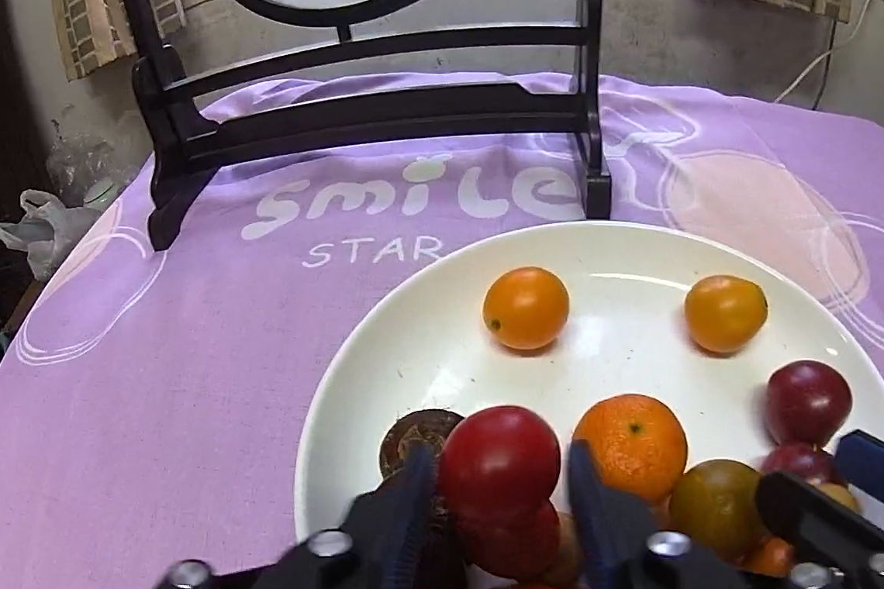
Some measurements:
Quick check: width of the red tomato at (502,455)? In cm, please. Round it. 3 cm
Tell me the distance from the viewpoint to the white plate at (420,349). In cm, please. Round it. 22 cm
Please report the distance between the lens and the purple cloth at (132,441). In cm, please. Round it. 20 cm
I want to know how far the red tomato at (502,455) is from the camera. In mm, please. 105 mm
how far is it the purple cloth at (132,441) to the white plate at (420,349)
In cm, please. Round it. 17 cm
